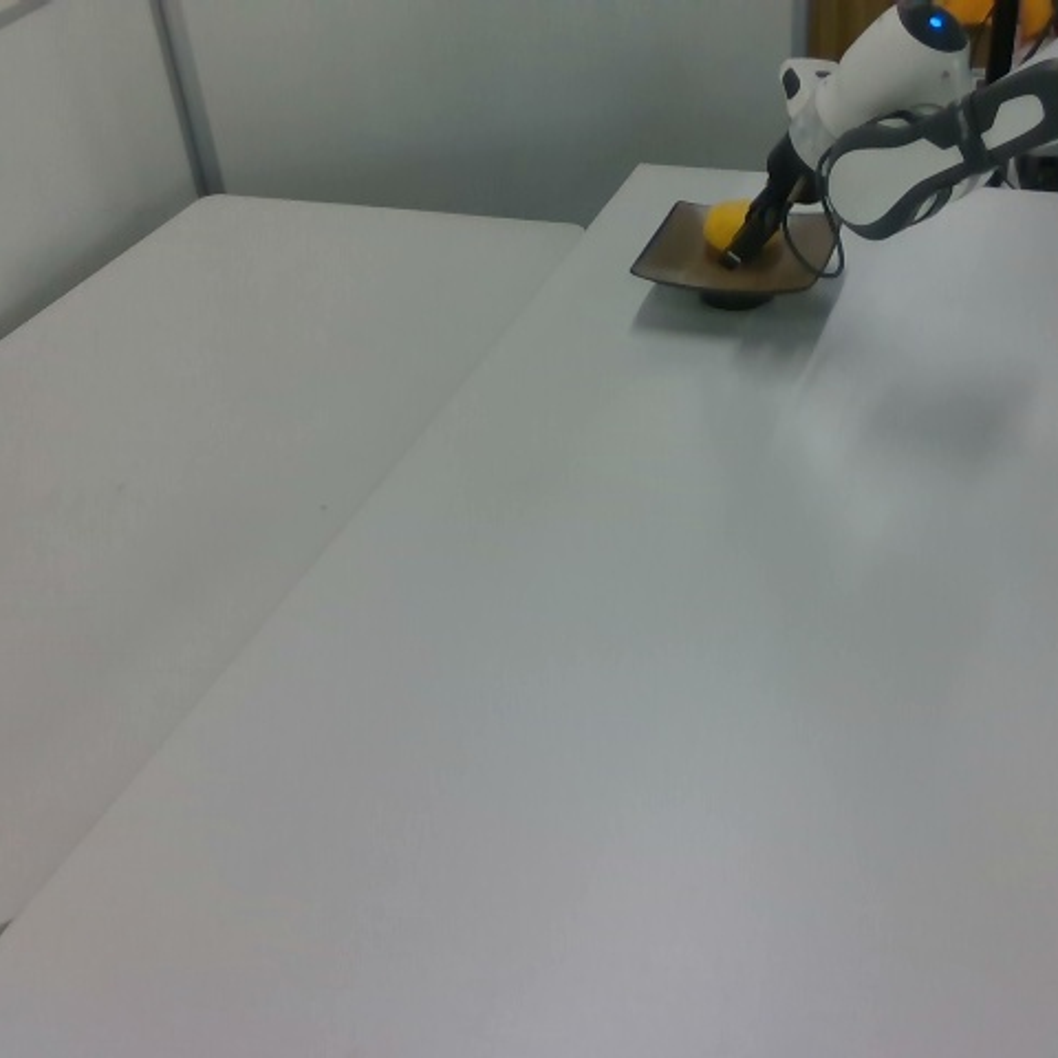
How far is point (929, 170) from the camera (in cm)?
115.4
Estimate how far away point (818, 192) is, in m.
1.380
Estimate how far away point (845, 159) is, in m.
1.201
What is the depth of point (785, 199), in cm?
139.3
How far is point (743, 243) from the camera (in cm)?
142.8
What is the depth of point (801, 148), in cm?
133.5
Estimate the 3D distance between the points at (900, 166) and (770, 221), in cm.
23.4
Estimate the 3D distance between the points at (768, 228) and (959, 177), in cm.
28.0
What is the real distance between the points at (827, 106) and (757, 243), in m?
0.167
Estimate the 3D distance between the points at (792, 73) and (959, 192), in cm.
22.7
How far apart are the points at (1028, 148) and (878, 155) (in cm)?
13.2
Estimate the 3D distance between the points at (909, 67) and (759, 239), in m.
0.249
